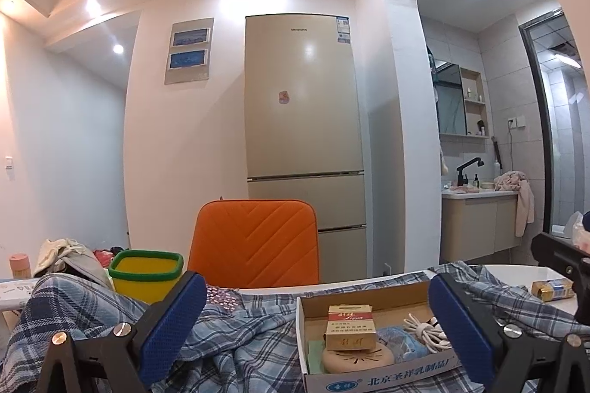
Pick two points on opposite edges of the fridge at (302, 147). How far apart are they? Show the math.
Actual size ≈ 52.4 cm
Edges: (246, 150), (362, 144)
Size in pixels = √((362 - 246)² + (150 - 144)²) = 116 px
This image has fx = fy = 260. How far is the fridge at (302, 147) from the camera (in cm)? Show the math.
Depth = focal length · actual size / size in pixels = 260 · 52.4 / 116 = 117.4 cm
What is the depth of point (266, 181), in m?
1.126
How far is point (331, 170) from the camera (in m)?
1.170
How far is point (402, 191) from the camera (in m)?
1.356
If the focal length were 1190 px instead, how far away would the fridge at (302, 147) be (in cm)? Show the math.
Depth = focal length · actual size / size in pixels = 1190 · 52.4 / 116 = 537.6 cm
